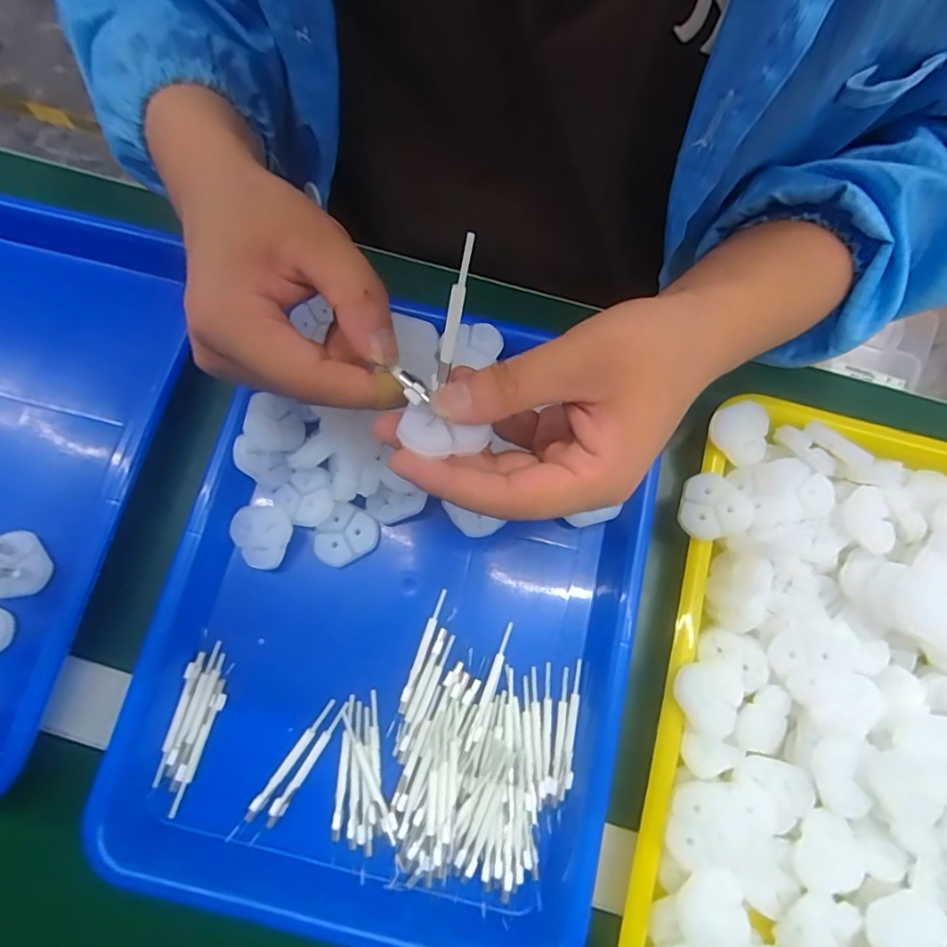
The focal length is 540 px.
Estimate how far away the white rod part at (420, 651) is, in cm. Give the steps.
Endpoints: (445, 589), (401, 713)
True size ≈ 7.4 cm
Size in pixels = sqrt((445 - 401)^2 + (713 - 589)^2) = 132 px
Depth = focal length * true size / size in pixels = 540 * 7.4 / 132 = 30.3 cm
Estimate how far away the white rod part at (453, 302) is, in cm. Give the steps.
Endpoints: (471, 232), (438, 388)
True size ≈ 5.9 cm
Size in pixels = sqrt((471 - 438)^2 + (388 - 232)^2) = 159 px
Depth = focal length * true size / size in pixels = 540 * 5.9 / 159 = 20.0 cm
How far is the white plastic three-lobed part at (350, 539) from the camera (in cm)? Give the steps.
Endpoints: (366, 513), (323, 563)
True size ≈ 3.9 cm
Size in pixels = sqrt((366 - 323)^2 + (563 - 513)^2) = 66 px
Depth = focal length * true size / size in pixels = 540 * 3.9 / 66 = 31.9 cm
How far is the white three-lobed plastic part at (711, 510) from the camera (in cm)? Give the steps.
Endpoints: (678, 509), (755, 508)
True size ≈ 4.2 cm
Size in pixels = sqrt((755 - 678)^2 + (509 - 508)^2) = 77 px
Depth = focal length * true size / size in pixels = 540 * 4.2 / 77 = 29.5 cm
